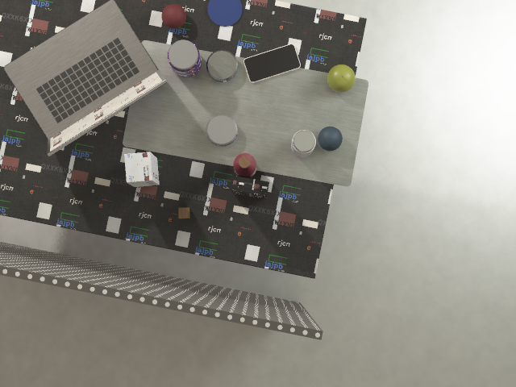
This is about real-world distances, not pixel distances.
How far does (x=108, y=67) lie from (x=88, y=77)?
0.062 metres

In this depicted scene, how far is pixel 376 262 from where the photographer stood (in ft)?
13.293

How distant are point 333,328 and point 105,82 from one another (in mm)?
1328

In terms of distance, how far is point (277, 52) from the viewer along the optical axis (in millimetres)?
3200

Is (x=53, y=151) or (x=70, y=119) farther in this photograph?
(x=70, y=119)

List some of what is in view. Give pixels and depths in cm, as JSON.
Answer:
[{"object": "bottle", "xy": [245, 165], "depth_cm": 296.2}, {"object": "laptop", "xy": [84, 75], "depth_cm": 319.4}]

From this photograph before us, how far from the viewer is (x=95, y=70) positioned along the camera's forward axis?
3194mm

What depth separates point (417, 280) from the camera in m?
4.048

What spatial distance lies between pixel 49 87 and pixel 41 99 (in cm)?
4.0

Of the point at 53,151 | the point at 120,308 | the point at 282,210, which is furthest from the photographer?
the point at 120,308

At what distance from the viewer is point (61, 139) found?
304.9cm

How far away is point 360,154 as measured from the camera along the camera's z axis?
4071 millimetres

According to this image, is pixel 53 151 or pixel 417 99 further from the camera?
pixel 417 99

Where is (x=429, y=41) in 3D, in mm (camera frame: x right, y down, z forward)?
(598, -530, 4090)

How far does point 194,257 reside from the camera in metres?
4.054

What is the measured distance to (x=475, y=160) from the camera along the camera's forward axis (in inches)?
160.19

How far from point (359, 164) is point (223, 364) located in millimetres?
837

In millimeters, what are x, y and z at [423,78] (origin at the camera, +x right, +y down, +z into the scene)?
(577, -400, 4084)
